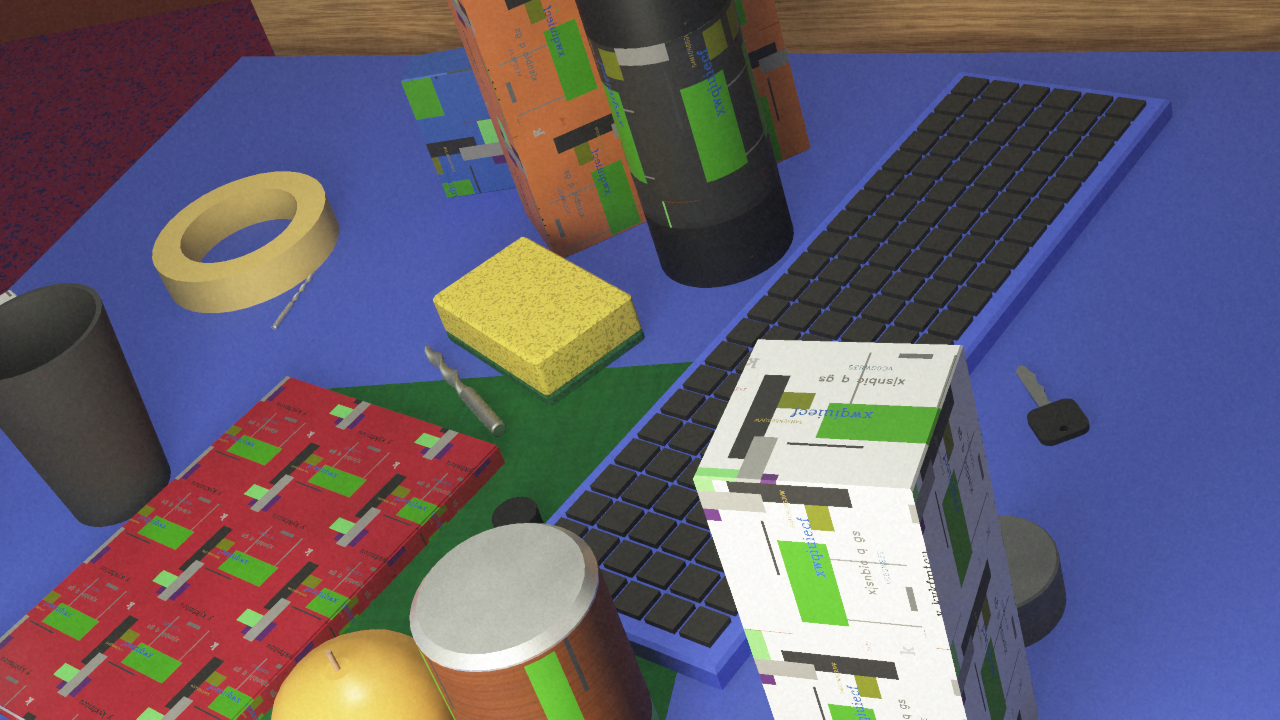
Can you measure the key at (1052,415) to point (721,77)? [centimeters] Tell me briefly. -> Just about 24 centimeters.
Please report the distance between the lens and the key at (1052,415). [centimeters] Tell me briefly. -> The depth is 83 centimeters.
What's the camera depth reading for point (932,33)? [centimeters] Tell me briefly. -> It's 115 centimeters away.
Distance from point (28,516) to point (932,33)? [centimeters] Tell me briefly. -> ~61 centimeters
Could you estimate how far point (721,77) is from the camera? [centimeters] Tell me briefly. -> About 91 centimeters.
